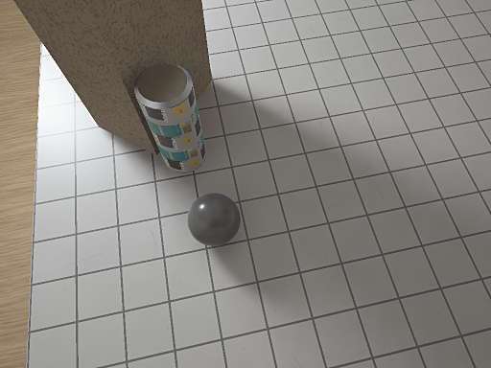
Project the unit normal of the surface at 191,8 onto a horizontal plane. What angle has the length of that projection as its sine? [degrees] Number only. 90
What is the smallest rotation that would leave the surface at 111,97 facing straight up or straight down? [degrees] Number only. 90
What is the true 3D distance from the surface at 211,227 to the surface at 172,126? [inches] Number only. 4.1
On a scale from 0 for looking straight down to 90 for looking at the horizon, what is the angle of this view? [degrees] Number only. 25
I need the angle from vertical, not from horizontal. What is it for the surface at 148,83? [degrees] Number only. 90
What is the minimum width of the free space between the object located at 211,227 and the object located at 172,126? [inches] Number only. 1.9
